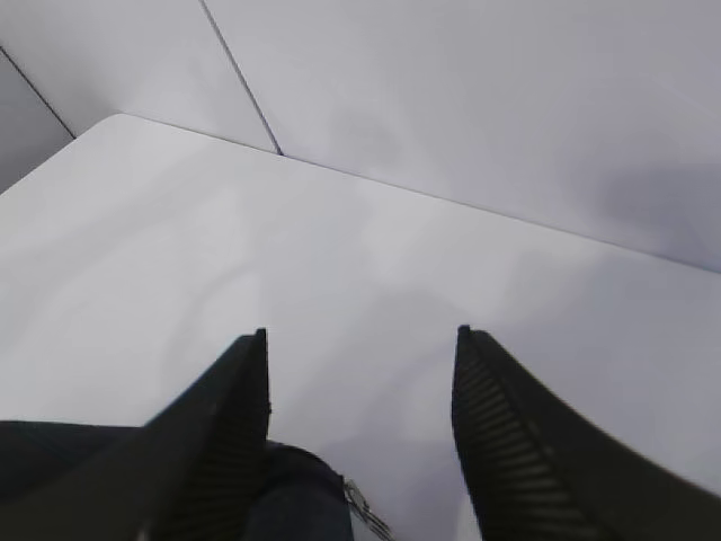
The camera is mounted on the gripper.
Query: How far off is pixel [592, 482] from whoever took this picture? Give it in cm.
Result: 6.6 centimetres.
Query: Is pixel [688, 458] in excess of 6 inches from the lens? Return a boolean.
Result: True
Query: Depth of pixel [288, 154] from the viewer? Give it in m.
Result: 0.510 metres.
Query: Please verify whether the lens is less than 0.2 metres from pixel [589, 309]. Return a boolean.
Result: False
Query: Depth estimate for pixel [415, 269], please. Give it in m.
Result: 0.370 metres.
